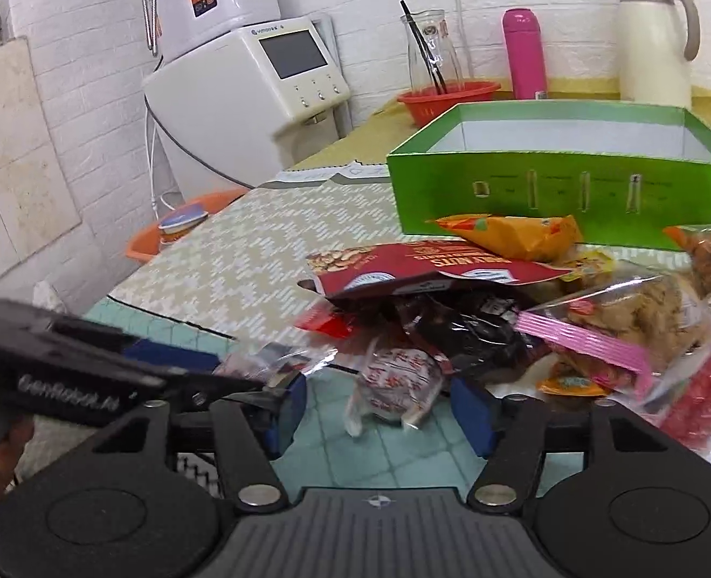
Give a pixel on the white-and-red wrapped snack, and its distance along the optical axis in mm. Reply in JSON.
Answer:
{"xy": [398, 379], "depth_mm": 174}

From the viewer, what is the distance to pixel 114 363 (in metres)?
0.115

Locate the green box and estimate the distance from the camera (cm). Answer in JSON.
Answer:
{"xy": [567, 188], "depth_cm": 24.3}

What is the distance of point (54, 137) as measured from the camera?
2.393 ft

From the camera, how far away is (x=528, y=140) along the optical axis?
420 millimetres

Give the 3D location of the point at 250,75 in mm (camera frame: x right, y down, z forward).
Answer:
(-205, -402, 670)

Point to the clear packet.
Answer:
(279, 357)

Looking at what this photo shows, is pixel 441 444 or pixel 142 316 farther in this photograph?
pixel 142 316

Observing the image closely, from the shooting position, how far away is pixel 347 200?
17.20 inches

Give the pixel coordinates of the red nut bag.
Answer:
[422, 268]

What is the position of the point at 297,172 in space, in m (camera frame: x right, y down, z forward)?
(-0.091, -0.179, 0.600)

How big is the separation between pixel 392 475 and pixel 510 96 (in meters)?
0.732

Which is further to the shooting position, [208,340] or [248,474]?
[208,340]

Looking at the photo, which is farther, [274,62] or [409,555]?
[274,62]

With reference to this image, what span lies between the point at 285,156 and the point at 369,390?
2.267ft

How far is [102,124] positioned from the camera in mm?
836

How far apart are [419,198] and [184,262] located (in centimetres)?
26.5

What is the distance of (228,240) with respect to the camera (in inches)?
17.01

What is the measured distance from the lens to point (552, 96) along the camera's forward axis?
0.619 m

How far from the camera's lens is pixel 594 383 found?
0.142 meters

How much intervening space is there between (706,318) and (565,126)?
13.38 inches
